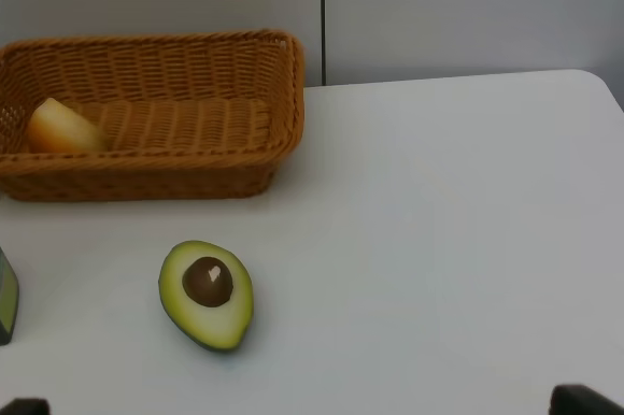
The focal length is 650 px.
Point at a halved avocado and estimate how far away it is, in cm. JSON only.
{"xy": [207, 288], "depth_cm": 44.0}
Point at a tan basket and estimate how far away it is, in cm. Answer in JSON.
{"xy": [199, 111], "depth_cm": 66.2}
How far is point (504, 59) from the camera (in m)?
0.683
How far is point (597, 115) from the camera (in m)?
0.614
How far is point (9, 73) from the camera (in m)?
0.633
